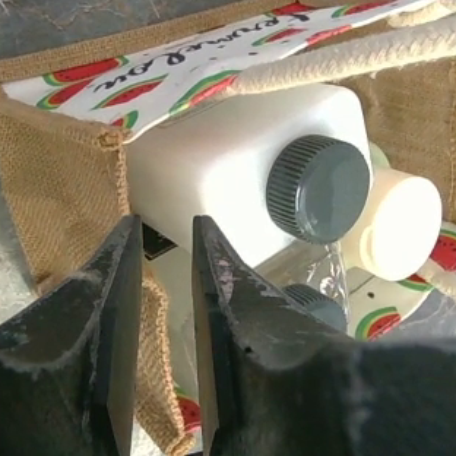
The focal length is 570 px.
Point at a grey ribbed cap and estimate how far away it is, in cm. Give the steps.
Location: (319, 177)
Endpoints: (301, 237), (333, 139)
Size in the image = sqrt((333 - 301)**2 + (237 - 139)**2) = 103 px
Actual size ~ 3.3 cm
Distance = focal length * actual size / size in the image = 570 * 3.3 / 103 = 18.3 cm
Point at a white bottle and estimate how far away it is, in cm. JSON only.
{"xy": [274, 165], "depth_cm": 18.6}
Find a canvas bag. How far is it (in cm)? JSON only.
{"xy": [433, 114], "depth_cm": 32.7}
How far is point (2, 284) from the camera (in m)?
0.321
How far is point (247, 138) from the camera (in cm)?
18.7
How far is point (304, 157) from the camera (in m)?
0.180
